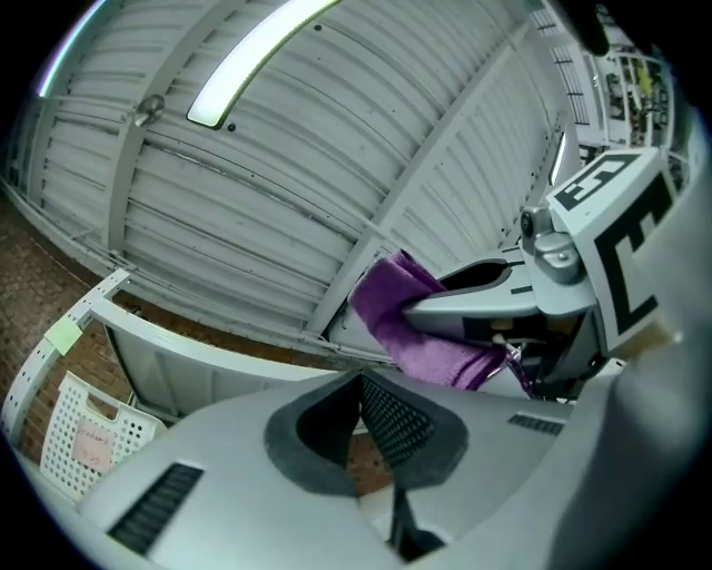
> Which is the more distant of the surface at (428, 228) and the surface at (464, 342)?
The surface at (428, 228)
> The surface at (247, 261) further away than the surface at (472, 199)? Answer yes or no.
No
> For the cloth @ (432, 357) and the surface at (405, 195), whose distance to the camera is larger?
The surface at (405, 195)
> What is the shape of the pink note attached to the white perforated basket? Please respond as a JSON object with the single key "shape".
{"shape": "rectangular"}
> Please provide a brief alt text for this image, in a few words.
Wrist-camera view of robot grippers and purple fabric
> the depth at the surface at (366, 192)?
1.180 m
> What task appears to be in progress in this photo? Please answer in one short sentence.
A robotic gripper appears to be handling a purple cloth.
